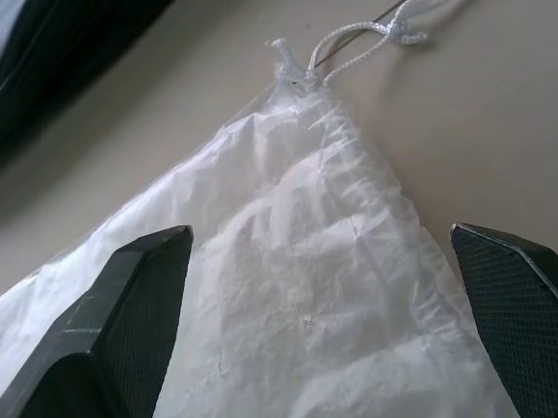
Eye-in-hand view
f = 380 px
Question: Need depth of the point at [214, 231] from the camera. No need to be exact. Spell it out.
Answer: One hundred seventy-two millimetres.

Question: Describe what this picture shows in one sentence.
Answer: A crinkled white pouch with a knotted white cord at its top corner lies on a plain greyish-beige surface, with two dark textured gripper fingers in the foreground.

Question: In terms of depth, which comes first from the camera: the point at [551, 326] or the point at [375, 218]?
Answer: The point at [551, 326].

Question: I need to know which is nearer the camera, the point at [305, 400] or the point at [362, 93].
Answer: The point at [305, 400].

Question: Which one is closer to the lens, the point at [219, 165] or the drawstring bag near [299, 309], in this image?
Answer: The drawstring bag near [299, 309].

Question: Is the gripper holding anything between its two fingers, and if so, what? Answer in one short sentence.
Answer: The fingers are open on either side of a white pouch and don't appear to be gripping it.

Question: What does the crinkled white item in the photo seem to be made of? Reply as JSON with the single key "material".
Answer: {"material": "thin fabric or plastic"}

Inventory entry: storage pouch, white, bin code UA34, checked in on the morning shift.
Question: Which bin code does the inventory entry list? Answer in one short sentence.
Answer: The bin code listed is UA34.

